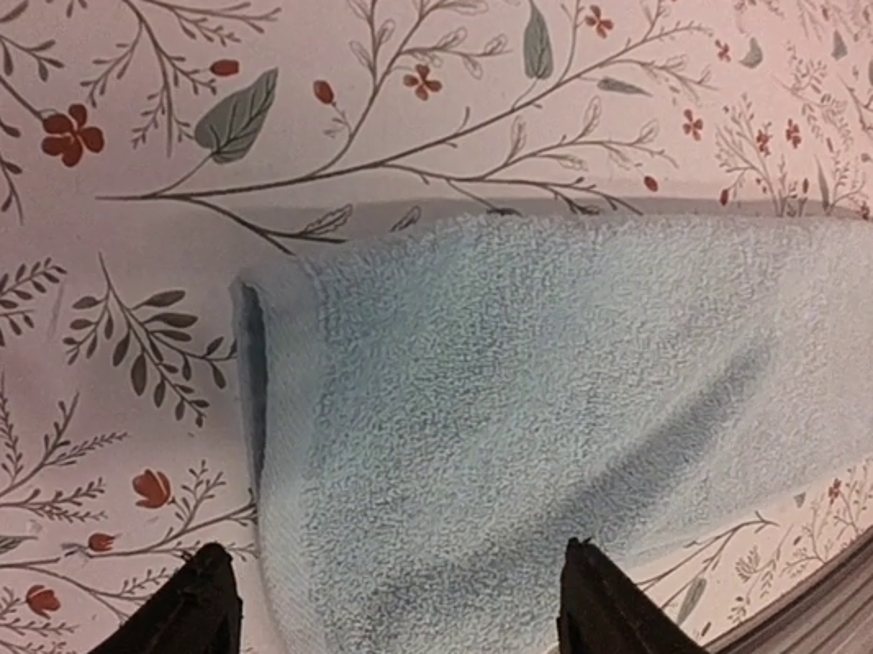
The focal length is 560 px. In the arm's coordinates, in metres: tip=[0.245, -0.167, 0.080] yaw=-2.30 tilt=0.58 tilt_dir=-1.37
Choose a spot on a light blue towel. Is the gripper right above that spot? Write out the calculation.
Light blue towel: at (477, 390)
Spot straight below the gripper: (314, 469)
Error right in the picture ~ 0.054 m
Error up in the picture ~ 0.020 m
Picture right, in the arm's axes = (cos(yaw), sin(yaw)) = (cos(-2.30), sin(-2.30)) = (-0.666, -0.746)
Picture up, in the arm's axes = (-sin(yaw), cos(yaw)) = (0.746, -0.666)
Move = error right * picture right + error up * picture up = 0.054 * (-0.666, -0.746) + 0.020 * (0.746, -0.666) = (-0.021, -0.054) m
Target = tip + move = (0.245, -0.167) + (-0.021, -0.054) = (0.224, -0.221) m
Distance to move = sqrt((-0.021)**2 + (-0.054)**2) = 0.058 m
Lined up (within 0.02 m)? 0.058 >= 0.02, so no
